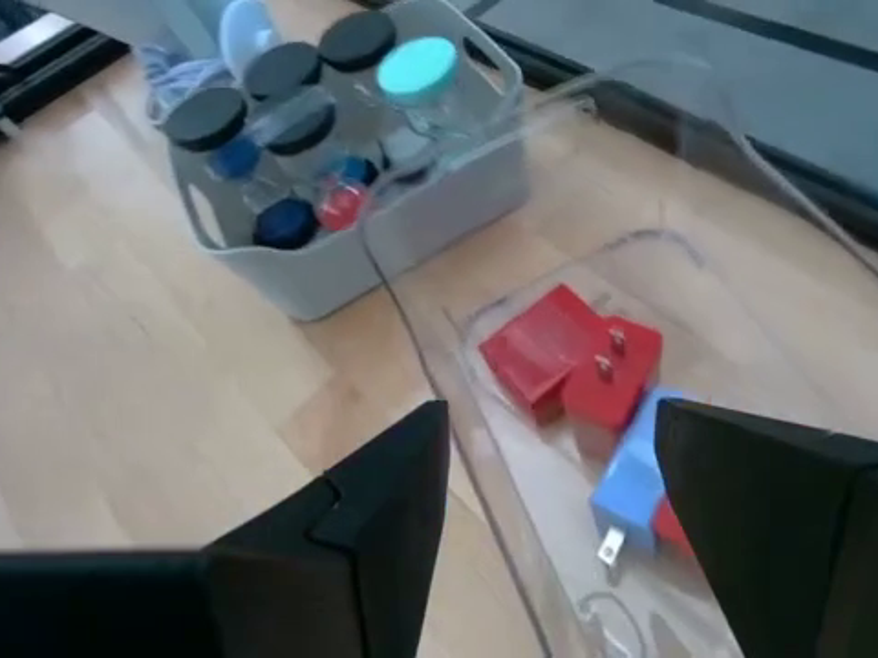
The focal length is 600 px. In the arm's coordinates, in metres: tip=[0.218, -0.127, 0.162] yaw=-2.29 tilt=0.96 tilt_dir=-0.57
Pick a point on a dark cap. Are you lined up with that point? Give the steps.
Dark cap: at (207, 119)
Where the gripper would land if lowered straight down: (619, 593)
Error right in the image: about -0.188 m
Error up in the image: about 0.226 m
Image right, in the arm's axes = (cos(yaw), sin(yaw)) = (cos(-2.29), sin(-2.29)) = (-0.659, -0.752)
Image up, in the arm's axes = (-sin(yaw), cos(yaw)) = (0.752, -0.659)
Move = error right * image right + error up * image up = -0.188 * (-0.659, -0.752) + 0.226 * (0.752, -0.659) = (0.294, -0.008) m
Goal = tip + move = (0.218, -0.127) + (0.294, -0.008) = (0.512, -0.135) m
Distance to move = sqrt(0.294^2 + (-0.008)^2) = 0.294 m
Lined up (within 0.02 m)? 0.294 >= 0.02, so no
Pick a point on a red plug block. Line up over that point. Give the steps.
Red plug block: at (540, 344)
Where the gripper would land if lowered straight down: (619, 593)
Error right in the image: about -0.025 m
Error up in the image: about 0.109 m
Image right, in the arm's axes = (cos(yaw), sin(yaw)) = (cos(-2.29), sin(-2.29)) = (-0.659, -0.752)
Image up, in the arm's axes = (-sin(yaw), cos(yaw)) = (0.752, -0.659)
Move = error right * image right + error up * image up = -0.025 * (-0.659, -0.752) + 0.109 * (0.752, -0.659) = (0.098, -0.053) m
Goal = tip + move = (0.218, -0.127) + (0.098, -0.053) = (0.316, -0.180) m
Distance to move = sqrt(0.098^2 + (-0.053)^2) = 0.111 m
Already lined up (within 0.02 m)? 0.111 >= 0.02, so no
